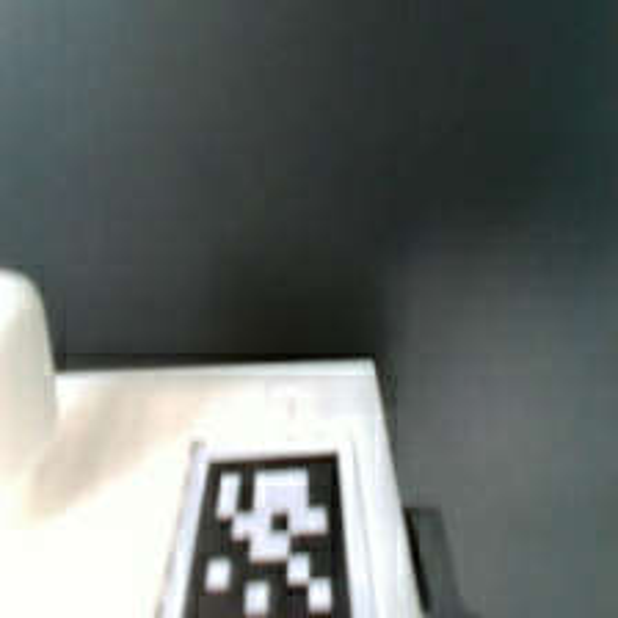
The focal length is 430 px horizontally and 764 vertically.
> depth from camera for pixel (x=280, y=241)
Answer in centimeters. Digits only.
9.2
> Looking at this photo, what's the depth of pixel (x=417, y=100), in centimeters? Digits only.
8.6
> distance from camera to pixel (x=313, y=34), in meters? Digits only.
0.084
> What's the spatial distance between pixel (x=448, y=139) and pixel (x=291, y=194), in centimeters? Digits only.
3.2
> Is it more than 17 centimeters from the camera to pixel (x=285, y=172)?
no
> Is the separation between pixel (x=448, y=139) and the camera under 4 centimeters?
no
